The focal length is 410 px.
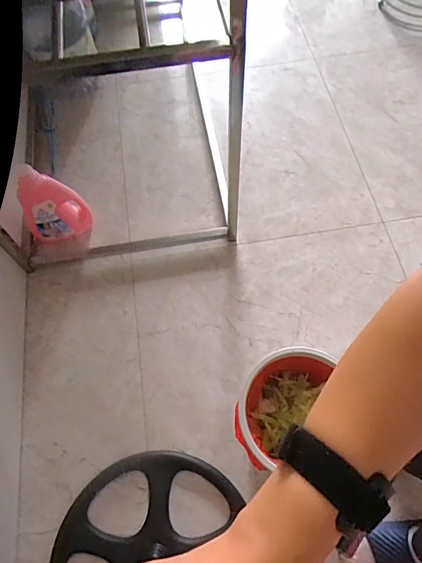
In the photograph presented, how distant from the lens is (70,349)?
1115 millimetres

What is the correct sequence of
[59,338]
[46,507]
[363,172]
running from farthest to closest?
[363,172]
[59,338]
[46,507]

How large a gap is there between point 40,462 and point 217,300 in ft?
2.01

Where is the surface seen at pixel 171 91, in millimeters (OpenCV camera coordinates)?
(-159, -771, 1645)

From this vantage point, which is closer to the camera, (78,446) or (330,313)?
(78,446)

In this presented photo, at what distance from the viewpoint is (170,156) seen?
1.46 m

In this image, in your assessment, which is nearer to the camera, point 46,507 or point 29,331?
point 46,507

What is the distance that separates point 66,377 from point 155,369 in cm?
23.7

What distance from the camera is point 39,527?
94.5cm

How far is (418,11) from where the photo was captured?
167.0 centimetres

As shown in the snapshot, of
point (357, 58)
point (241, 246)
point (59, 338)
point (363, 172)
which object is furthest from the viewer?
point (357, 58)

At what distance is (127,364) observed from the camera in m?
1.09

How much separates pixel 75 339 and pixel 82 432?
0.25m

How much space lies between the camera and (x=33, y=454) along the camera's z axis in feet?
3.26

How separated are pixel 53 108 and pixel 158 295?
80.6cm

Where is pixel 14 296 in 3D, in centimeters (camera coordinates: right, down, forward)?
(-55.3, 4.4, 114.7)

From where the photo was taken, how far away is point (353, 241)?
127.0cm

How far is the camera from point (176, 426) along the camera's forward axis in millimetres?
1020

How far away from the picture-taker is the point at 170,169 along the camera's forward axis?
56.28 inches

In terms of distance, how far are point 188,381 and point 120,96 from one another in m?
1.11

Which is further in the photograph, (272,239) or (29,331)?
(272,239)

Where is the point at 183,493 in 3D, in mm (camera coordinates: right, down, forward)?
(-64, 495, 947)

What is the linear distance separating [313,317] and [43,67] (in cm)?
126.6
